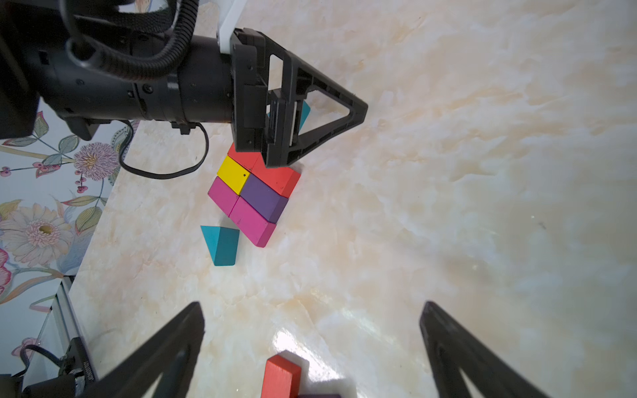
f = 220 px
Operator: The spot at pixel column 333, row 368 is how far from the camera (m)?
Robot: 0.186m
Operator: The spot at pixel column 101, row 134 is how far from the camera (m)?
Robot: 0.557m
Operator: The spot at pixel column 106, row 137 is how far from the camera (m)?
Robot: 0.565m
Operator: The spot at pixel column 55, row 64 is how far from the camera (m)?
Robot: 0.117m
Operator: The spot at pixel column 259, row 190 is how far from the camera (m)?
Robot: 0.260m
